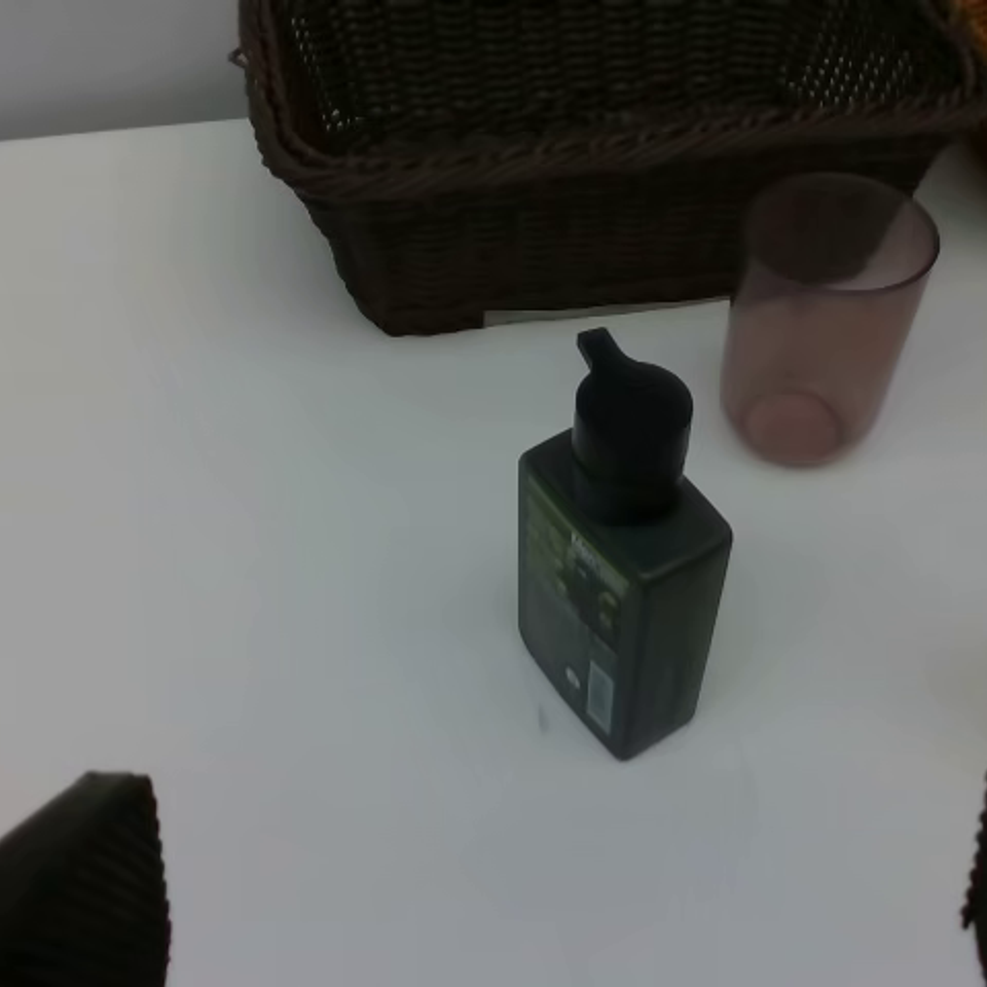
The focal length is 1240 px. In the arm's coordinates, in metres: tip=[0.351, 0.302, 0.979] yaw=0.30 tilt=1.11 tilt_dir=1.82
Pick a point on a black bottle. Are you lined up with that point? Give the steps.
Black bottle: at (624, 578)
Going straight down, the gripper lands: below the image
Offset right in the image ≈ 0.035 m
Offset up in the image ≈ 0.145 m
Image right, in the arm's axes = (cos(yaw), sin(yaw)) = (cos(0.30), sin(0.30)) = (0.955, 0.296)
Image up, in the arm's axes = (-sin(yaw), cos(yaw)) = (-0.296, 0.955)
Move = offset right × image right + offset up × image up = 0.035 × (0.955, 0.296) + 0.145 × (-0.296, 0.955) = (-0.009, 0.149) m
Goal = tip + move = (0.351, 0.302) + (-0.009, 0.149) = (0.342, 0.451) m
Distance to move = √((-0.009)² + 0.149²) = 0.149 m
Lined up (within 0.02 m)? 0.149 ≥ 0.02, so no
